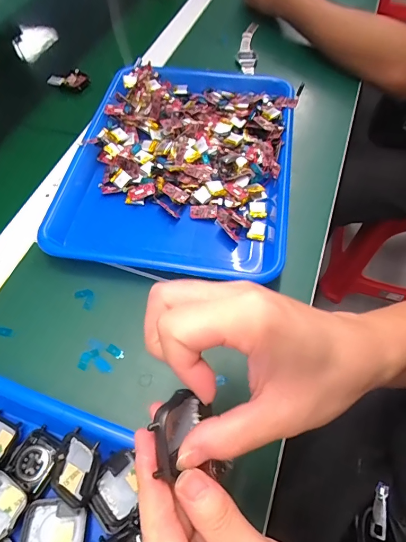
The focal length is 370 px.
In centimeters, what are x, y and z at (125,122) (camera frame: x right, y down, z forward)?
(-9.9, -18.9, 46.5)

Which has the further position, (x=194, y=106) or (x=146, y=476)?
(x=194, y=106)

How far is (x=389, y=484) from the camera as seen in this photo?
33.2 centimetres

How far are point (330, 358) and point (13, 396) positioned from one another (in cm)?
24.2

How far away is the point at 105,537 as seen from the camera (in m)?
0.248

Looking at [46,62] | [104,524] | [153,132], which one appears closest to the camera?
[104,524]

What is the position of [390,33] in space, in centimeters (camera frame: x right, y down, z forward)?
(28.0, -35.3, 54.4)

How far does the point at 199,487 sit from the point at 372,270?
3.776 ft

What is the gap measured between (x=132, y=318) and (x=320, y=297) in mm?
895

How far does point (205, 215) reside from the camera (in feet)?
1.309

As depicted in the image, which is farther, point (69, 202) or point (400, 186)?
point (400, 186)

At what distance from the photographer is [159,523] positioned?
16.6cm

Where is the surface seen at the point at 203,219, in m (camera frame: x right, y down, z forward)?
(0.001, -0.057, 0.401)

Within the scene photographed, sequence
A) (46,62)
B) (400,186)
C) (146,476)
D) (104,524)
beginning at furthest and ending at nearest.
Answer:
(46,62)
(400,186)
(104,524)
(146,476)

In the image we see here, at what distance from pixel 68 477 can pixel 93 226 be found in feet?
0.783

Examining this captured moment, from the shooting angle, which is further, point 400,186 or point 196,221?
point 400,186

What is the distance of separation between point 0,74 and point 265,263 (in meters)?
1.250

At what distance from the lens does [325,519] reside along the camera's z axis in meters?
0.337

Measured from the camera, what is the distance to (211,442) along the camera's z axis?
0.587 ft

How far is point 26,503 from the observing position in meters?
0.257

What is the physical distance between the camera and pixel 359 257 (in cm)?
98.0

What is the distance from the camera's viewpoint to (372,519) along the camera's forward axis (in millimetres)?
318

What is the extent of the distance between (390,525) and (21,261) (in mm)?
425
